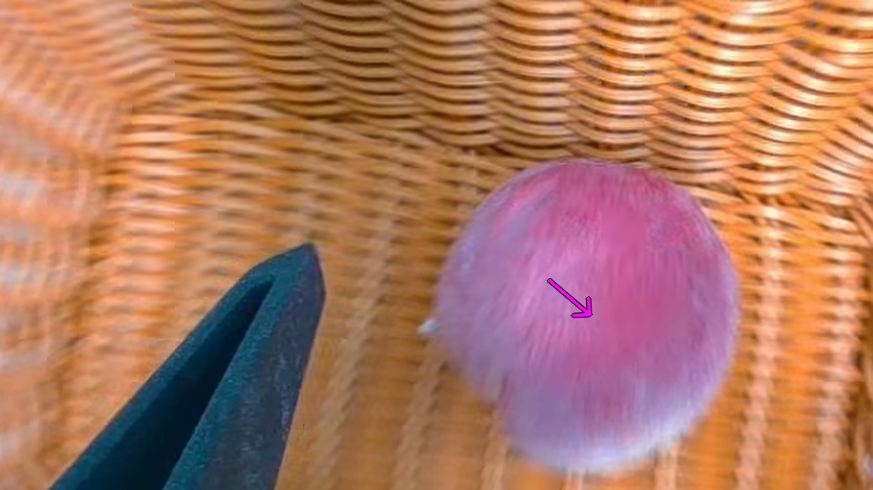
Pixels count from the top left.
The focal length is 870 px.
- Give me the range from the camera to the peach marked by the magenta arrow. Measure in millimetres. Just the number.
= 189
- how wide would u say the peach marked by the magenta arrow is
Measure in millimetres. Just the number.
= 67
